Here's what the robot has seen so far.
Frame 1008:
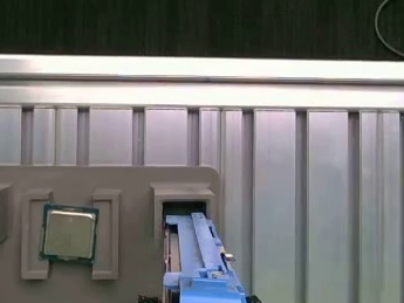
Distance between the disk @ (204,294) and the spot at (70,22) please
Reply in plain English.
Approximately 110.3 centimeters.
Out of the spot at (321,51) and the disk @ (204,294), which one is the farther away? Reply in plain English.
Looks like the spot at (321,51).
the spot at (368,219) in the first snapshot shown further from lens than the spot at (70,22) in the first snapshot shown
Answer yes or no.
No.
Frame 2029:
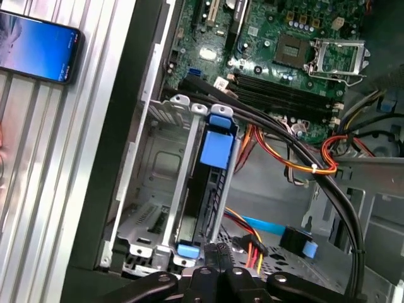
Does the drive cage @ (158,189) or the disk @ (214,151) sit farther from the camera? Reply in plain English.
The drive cage sits farther back.
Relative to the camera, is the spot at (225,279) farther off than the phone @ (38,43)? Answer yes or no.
No.
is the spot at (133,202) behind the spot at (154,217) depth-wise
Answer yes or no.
Yes.
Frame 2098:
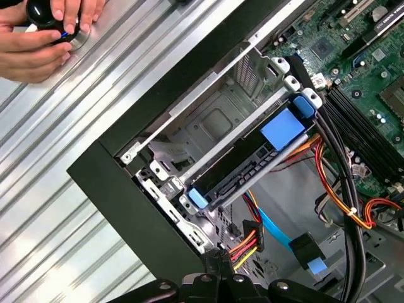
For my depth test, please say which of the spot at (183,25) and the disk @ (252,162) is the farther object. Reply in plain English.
The spot at (183,25).
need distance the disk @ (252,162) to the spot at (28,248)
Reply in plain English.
Looks like 39.1 centimeters.
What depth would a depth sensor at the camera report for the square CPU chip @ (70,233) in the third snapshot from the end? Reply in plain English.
About 30.9 centimeters.
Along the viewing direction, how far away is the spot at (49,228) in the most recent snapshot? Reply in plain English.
It's roughly 38.1 centimeters from the lens.
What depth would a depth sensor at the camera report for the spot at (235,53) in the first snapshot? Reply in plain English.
Close to 117.1 centimeters.
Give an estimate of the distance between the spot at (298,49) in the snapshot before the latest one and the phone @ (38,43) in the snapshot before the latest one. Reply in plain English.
I get 35.7 centimeters.
